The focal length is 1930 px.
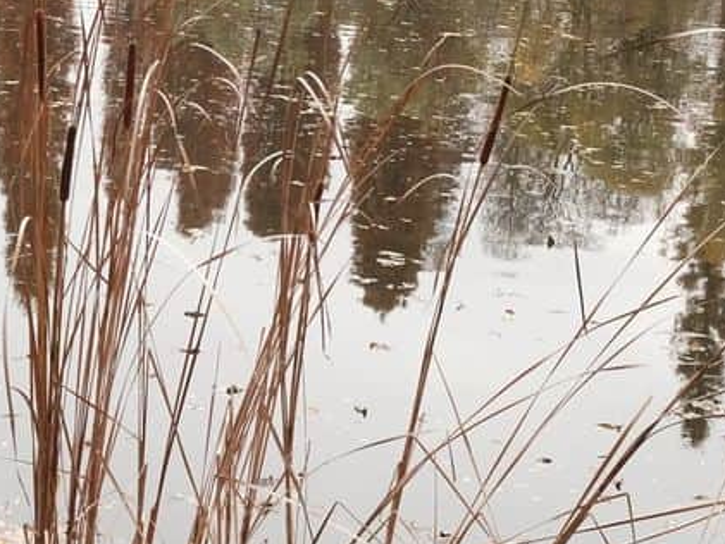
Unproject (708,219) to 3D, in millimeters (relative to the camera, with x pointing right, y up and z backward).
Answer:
(935, 146, -5367)

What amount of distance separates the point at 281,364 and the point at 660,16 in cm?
704

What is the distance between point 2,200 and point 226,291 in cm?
77

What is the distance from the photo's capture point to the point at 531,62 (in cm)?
761

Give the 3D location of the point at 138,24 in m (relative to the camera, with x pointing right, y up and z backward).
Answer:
(-0.25, 0.28, -2.17)

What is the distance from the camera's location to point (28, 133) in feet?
7.66

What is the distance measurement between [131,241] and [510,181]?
3441 mm

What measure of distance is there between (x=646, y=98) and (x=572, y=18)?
1998 mm

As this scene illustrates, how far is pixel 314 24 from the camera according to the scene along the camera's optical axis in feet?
26.0

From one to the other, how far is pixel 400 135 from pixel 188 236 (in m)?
1.54

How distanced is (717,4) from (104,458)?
25.4ft

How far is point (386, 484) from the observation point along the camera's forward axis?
131 inches

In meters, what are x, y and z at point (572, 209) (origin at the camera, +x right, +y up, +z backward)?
(0.56, 0.17, -5.30)

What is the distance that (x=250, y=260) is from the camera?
4501 millimetres

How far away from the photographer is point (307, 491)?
125 inches

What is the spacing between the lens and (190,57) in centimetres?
695

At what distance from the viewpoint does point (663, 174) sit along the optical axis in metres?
5.84

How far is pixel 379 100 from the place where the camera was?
6.50 meters
